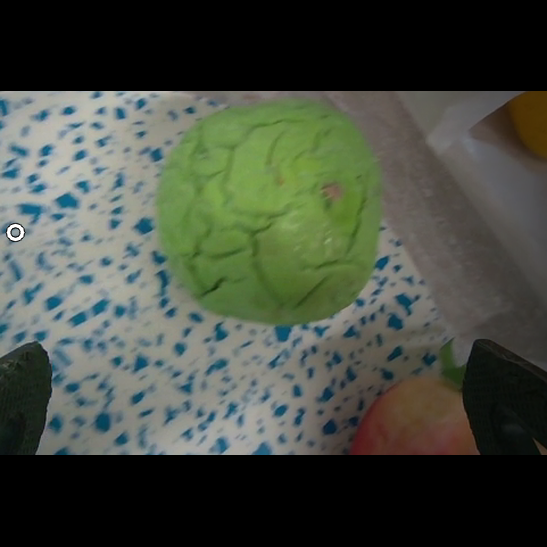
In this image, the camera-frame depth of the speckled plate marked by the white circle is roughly 151 millimeters.
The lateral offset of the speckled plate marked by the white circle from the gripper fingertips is 82 millimeters to the left.
